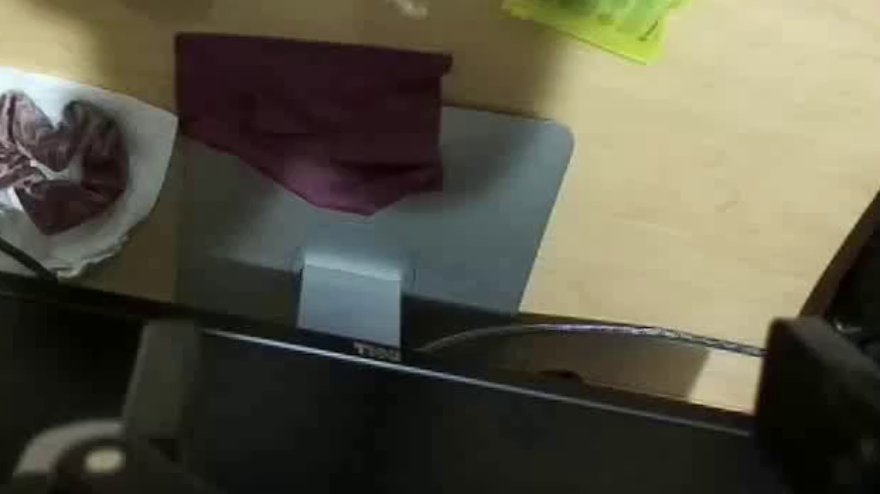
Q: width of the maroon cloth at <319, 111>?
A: Best guess: 3.8 in.
